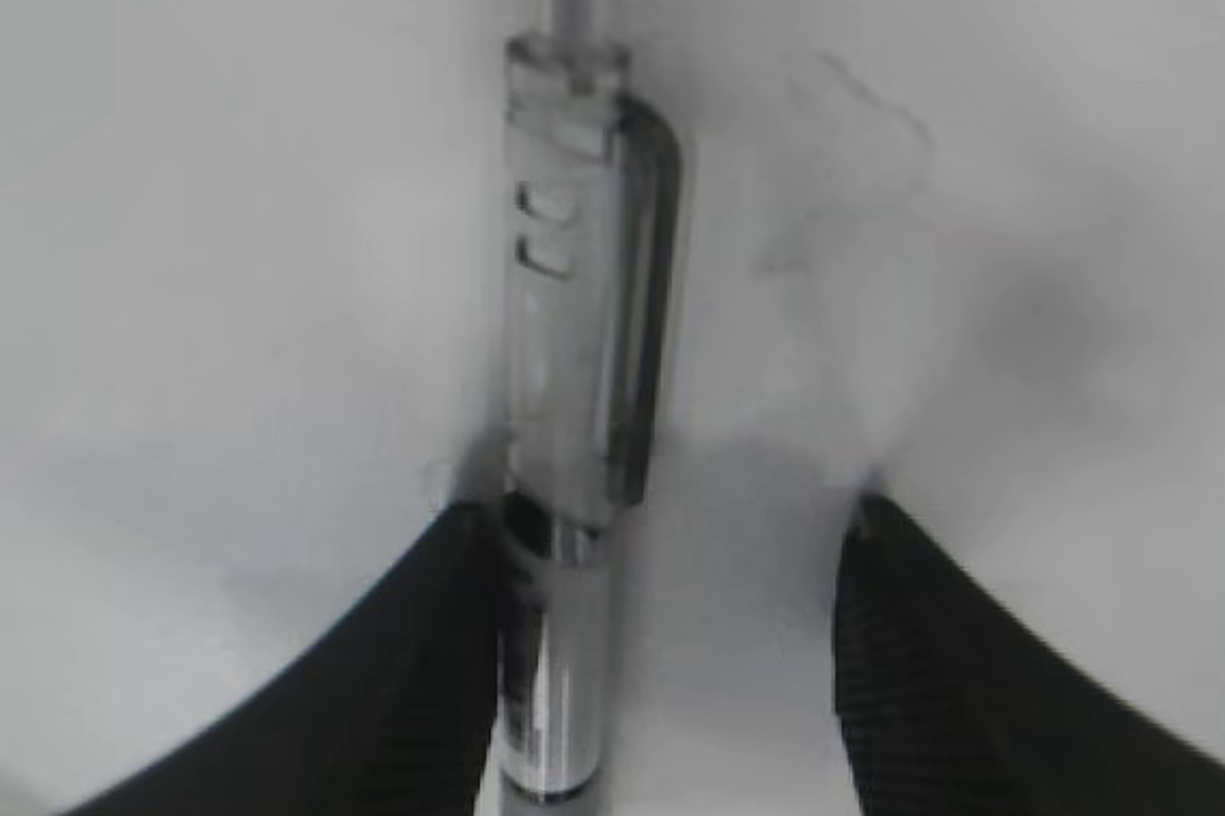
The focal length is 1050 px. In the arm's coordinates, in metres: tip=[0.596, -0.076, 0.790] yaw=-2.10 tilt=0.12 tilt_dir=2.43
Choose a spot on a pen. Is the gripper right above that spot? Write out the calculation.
Pen: at (575, 463)
Going straight down, the gripper lands at: (660, 534)
Offset right in the picture ≈ -0.009 m
Offset up in the picture ≈ 0.018 m
Picture right, in the arm's axes = (cos(yaw), sin(yaw)) = (cos(-2.10), sin(-2.10)) = (-0.505, -0.863)
Picture up, in the arm's axes = (-sin(yaw), cos(yaw)) = (0.863, -0.505)
Move = offset right · picture right + offset up · picture up = -0.009 · (-0.505, -0.863) + 0.018 · (0.863, -0.505) = (0.020, -0.001) m
Goal = tip + move = (0.596, -0.076) + (0.020, -0.001) = (0.616, -0.077) m
Distance to move = √(0.020² + (-0.001)²) = 0.02002 m
Lined up (within 0.02 m)? 0.02002 ≥ 0.02, so no
